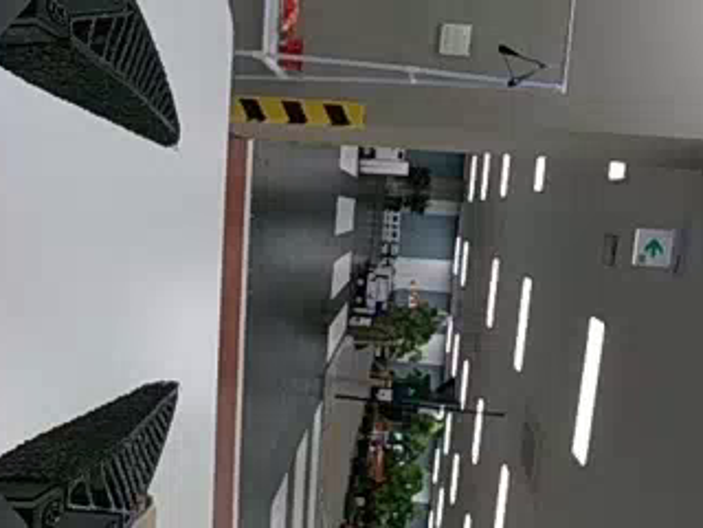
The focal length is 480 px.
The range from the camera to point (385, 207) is 11.21 m.
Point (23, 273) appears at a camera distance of 0.31 m.
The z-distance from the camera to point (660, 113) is 1.87 m.
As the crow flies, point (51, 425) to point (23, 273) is 0.11 m.
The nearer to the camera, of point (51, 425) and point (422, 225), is point (51, 425).
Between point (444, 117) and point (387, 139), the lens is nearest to point (444, 117).
